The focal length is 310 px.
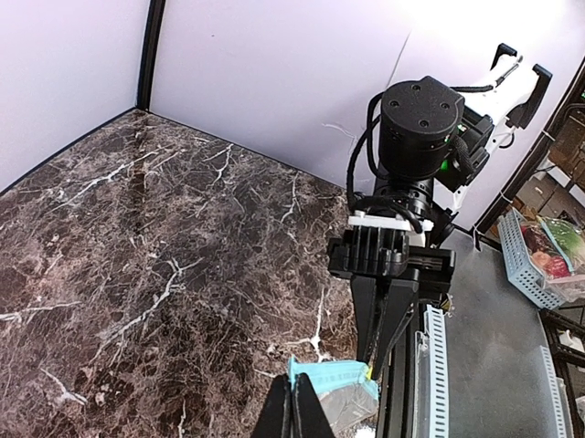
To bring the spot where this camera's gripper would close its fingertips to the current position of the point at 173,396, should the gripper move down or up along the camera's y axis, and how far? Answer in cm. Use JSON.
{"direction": "down", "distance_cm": 14.6}

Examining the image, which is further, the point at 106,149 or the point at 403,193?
the point at 106,149

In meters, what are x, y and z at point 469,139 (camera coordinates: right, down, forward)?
(0.178, -0.078, 0.260)

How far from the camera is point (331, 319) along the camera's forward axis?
17.79 inches

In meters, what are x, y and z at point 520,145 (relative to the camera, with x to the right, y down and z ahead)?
(0.583, -0.185, 0.608)

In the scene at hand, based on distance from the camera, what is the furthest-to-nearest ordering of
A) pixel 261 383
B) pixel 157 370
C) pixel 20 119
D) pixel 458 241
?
pixel 458 241
pixel 20 119
pixel 261 383
pixel 157 370

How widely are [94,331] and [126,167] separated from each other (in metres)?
0.347

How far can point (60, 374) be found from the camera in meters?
0.267

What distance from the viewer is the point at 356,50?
0.603 meters

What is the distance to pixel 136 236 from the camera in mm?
451

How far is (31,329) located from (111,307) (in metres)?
0.116

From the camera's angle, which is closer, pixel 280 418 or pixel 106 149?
pixel 280 418

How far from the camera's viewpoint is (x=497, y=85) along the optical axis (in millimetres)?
299

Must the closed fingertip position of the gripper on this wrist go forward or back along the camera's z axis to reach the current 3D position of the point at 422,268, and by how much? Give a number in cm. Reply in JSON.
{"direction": "forward", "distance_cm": 12.4}

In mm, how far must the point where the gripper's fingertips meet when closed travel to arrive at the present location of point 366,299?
139

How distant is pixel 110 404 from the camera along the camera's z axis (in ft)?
0.879

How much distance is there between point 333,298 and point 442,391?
0.240 m

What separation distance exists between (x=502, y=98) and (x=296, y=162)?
563mm

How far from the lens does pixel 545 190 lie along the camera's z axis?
314.9 centimetres

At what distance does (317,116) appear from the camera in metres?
0.717

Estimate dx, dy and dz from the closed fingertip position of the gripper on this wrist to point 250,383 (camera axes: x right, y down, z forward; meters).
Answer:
(-0.044, 0.144, 0.252)

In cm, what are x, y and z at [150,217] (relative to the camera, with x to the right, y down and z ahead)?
(-22.3, -0.5, 48.9)

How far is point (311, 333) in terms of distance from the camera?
424 mm

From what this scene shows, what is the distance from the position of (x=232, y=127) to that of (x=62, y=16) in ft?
1.657

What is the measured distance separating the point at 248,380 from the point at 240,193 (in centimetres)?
36.0

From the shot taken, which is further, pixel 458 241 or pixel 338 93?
pixel 458 241

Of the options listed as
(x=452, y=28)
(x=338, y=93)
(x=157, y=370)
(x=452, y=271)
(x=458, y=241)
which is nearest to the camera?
(x=452, y=271)
